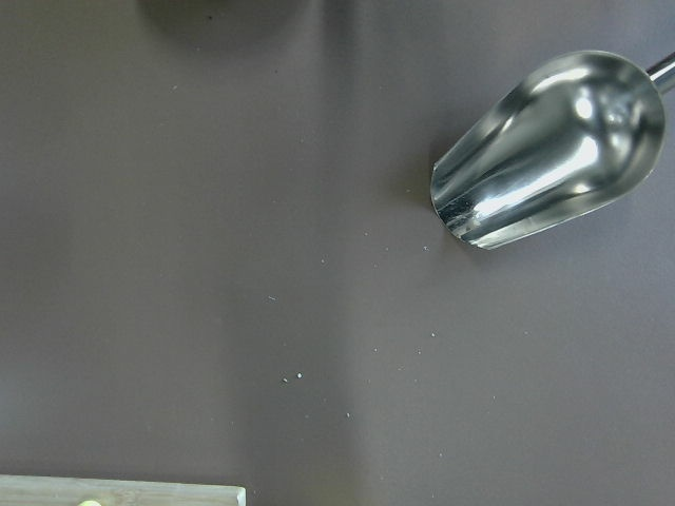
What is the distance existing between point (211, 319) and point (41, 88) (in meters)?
0.23

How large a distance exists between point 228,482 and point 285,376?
92 mm

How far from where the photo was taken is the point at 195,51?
1.207 feet

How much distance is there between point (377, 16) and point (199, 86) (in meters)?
0.14

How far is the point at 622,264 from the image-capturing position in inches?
13.43

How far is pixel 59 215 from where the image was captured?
1.239 ft

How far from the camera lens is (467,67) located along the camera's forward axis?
35.0cm

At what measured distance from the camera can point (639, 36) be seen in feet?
1.11

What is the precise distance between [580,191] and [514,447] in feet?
0.61

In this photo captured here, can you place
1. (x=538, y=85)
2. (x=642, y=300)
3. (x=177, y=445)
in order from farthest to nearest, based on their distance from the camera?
1. (x=177, y=445)
2. (x=642, y=300)
3. (x=538, y=85)

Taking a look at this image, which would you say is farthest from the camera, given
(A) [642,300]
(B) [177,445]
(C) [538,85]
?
(B) [177,445]

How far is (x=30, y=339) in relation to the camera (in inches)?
14.97

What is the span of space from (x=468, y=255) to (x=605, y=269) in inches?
3.74

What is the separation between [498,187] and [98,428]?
34.7cm

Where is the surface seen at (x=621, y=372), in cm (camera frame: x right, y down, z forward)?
(19.8, 8.5, 34.1)

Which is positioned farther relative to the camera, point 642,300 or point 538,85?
point 642,300

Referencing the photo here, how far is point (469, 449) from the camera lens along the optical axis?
351mm

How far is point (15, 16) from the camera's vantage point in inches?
14.98

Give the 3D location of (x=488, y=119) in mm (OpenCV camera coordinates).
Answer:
(99, -87, 321)

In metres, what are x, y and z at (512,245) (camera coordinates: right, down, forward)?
(0.124, -0.005, 0.348)

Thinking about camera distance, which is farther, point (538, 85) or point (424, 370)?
point (424, 370)

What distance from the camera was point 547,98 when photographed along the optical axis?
0.31 m
